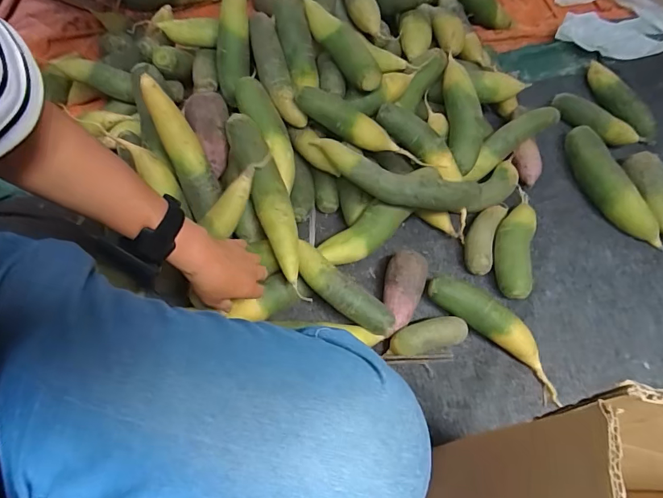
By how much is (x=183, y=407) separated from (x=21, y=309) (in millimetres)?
172

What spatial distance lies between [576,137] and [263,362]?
2.938ft

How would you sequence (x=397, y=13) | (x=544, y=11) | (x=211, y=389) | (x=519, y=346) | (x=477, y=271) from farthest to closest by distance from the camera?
(x=544, y=11) > (x=397, y=13) > (x=477, y=271) > (x=519, y=346) > (x=211, y=389)

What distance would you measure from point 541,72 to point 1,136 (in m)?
1.119

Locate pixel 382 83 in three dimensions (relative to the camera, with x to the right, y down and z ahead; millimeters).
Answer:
(94, -304, 796)

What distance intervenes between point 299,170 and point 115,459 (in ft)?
2.060

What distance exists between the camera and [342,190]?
0.775 metres

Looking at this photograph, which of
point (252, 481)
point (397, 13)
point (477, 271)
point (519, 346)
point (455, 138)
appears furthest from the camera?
point (397, 13)

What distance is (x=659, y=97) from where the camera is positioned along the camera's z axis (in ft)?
3.304

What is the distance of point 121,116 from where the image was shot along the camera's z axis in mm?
754

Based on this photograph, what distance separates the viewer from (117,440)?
0.217m

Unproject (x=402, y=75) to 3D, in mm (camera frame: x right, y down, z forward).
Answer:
(133, -326, 815)

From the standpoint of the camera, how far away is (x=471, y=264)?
0.736m

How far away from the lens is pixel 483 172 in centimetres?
84.1

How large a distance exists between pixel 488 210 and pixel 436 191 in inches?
6.62

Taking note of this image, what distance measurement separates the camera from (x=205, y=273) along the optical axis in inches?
18.36

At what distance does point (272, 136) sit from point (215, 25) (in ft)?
0.911

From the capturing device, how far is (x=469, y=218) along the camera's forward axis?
0.812 meters

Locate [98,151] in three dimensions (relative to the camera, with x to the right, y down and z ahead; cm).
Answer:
(-20.2, -8.4, 37.2)

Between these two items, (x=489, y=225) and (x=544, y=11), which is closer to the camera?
(x=489, y=225)

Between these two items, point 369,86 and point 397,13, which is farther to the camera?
point 397,13

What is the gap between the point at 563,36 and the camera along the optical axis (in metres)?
1.074

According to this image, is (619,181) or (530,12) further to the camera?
(530,12)
